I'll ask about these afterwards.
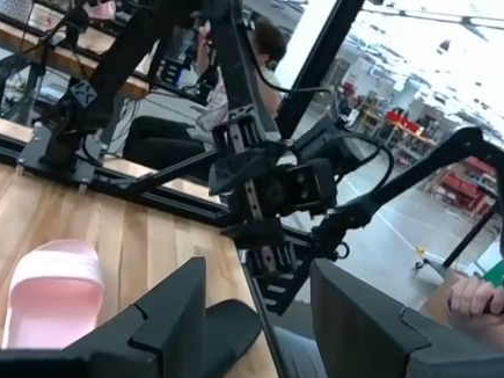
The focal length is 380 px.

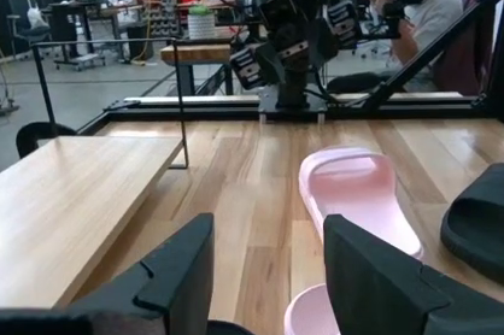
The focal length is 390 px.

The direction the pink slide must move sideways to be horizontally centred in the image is left.
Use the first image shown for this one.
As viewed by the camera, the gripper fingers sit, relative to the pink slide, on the right.
